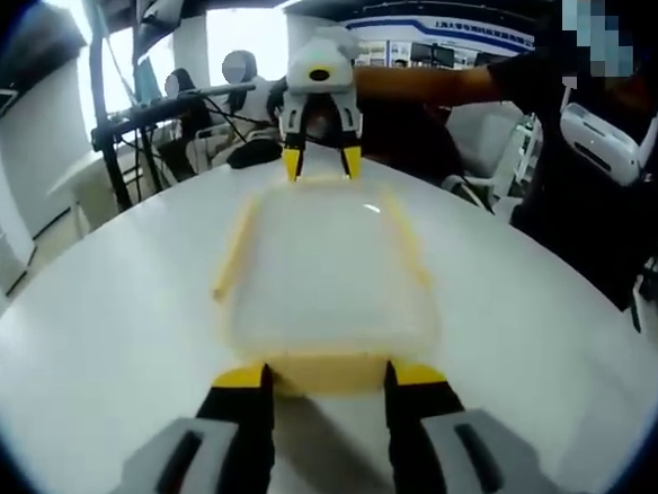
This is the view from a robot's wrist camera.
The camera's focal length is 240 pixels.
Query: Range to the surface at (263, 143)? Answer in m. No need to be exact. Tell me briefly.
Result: In camera coordinates, the surface at (263, 143) has a depth of 0.36 m.
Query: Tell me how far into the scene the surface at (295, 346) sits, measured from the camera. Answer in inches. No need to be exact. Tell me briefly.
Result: Looking through the camera, the surface at (295, 346) is about 5 in away.
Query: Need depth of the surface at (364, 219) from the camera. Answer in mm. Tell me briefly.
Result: The surface at (364, 219) appears at a camera distance of 230 mm.
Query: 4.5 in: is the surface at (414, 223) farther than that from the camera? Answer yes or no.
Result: Yes.
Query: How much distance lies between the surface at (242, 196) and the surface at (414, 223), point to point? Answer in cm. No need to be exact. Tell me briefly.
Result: Between the surface at (242, 196) and the surface at (414, 223), the distance is 20 cm.
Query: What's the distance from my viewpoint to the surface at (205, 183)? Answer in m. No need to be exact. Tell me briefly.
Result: The distance from the camera to the surface at (205, 183) is 0.31 m.
